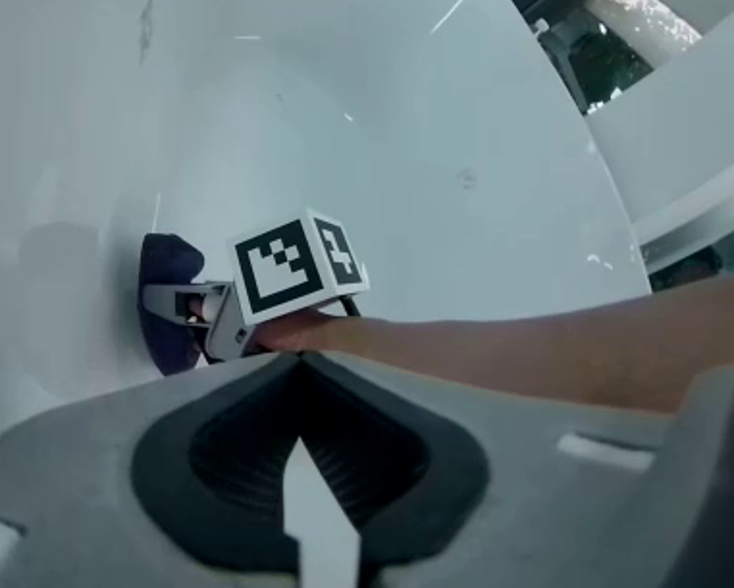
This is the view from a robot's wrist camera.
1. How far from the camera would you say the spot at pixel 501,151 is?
~465 millimetres
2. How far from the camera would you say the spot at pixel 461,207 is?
~505 millimetres
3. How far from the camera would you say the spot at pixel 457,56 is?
~489 millimetres
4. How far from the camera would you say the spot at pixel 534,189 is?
~434 millimetres
